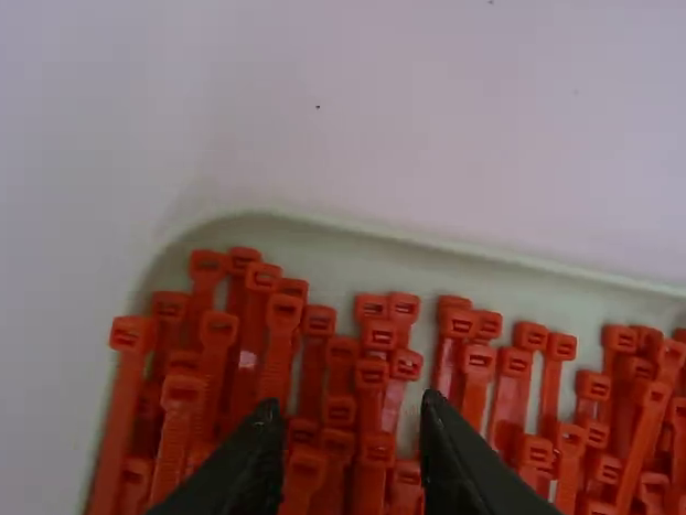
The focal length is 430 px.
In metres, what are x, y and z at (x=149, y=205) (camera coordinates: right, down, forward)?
(-0.057, -0.015, 0.127)

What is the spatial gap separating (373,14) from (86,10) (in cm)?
9.1

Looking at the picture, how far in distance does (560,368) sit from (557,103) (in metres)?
0.09

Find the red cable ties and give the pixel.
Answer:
(375,355)

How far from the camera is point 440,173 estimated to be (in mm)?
142

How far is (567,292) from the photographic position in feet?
0.46

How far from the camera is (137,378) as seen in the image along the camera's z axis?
10.5cm

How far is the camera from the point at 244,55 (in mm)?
138

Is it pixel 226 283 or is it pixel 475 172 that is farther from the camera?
pixel 475 172

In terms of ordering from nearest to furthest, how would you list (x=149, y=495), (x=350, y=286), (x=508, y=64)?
(x=149, y=495) < (x=350, y=286) < (x=508, y=64)

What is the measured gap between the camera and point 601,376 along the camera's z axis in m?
0.13

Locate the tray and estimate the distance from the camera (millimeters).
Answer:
[320, 228], 128 millimeters

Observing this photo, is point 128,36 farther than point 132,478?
Yes

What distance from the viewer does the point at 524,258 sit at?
0.439 ft

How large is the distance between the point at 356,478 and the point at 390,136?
0.10m

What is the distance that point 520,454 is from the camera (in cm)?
12.2

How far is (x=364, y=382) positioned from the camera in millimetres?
117

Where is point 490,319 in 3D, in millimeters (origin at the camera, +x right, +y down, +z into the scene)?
(45, 19, 130)

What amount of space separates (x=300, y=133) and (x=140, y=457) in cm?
10.0
